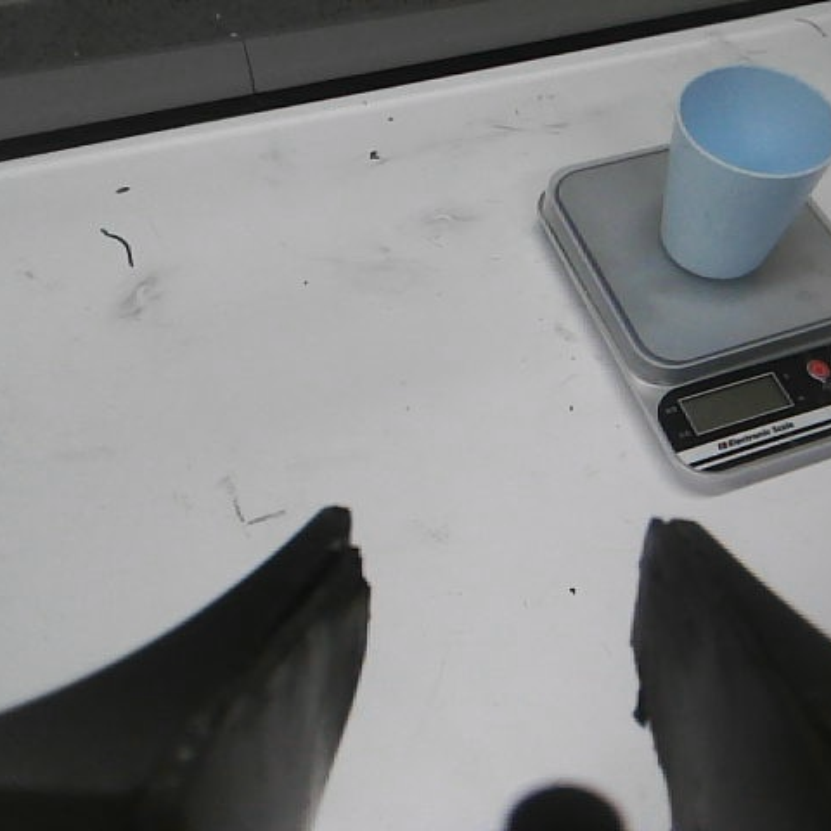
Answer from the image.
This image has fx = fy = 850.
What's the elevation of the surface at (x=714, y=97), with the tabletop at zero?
About 10.9 centimetres
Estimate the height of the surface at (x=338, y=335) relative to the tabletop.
About 0.0 centimetres
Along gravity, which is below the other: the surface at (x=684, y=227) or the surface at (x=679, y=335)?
The surface at (x=679, y=335)
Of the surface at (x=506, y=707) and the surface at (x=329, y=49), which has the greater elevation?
The surface at (x=329, y=49)
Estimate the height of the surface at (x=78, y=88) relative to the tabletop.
About 3.4 centimetres
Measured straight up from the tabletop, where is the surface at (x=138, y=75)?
About 3.5 centimetres
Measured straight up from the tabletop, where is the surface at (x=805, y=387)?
About 2.2 centimetres
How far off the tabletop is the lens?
About 36.5 centimetres
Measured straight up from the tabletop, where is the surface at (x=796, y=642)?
About 28.2 centimetres
